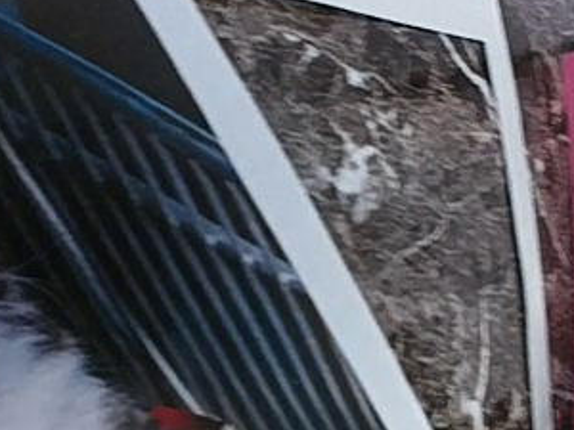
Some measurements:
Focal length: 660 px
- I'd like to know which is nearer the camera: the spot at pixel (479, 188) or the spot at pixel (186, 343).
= spot at pixel (186, 343)
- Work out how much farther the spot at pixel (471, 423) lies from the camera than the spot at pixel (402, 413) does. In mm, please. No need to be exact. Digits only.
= 49
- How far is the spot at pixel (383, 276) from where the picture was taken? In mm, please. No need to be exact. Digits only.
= 222
